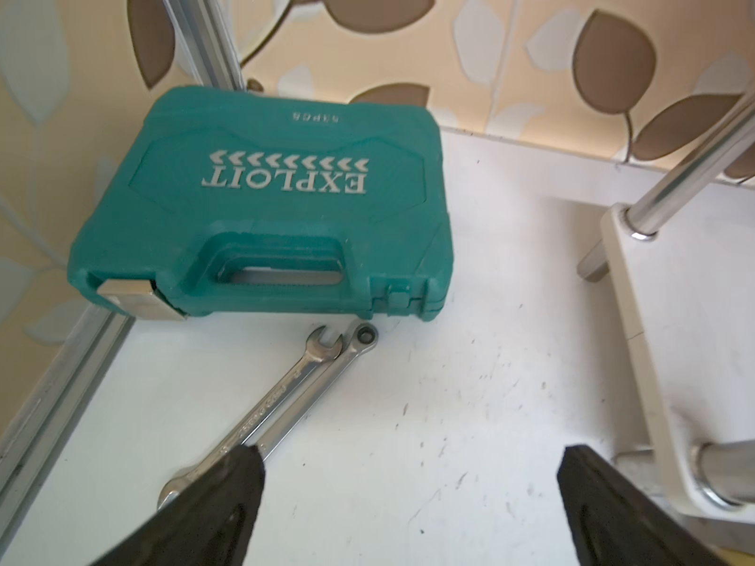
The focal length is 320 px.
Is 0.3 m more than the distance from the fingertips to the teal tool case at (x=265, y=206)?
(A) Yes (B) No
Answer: A
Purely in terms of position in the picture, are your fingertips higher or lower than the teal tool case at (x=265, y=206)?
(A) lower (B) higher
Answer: A
